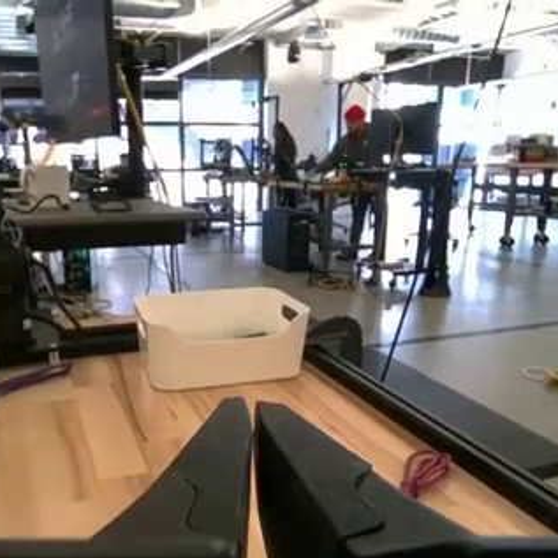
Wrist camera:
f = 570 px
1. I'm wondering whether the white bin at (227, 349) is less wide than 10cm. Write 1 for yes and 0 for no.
0
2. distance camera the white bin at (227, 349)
64.3cm.
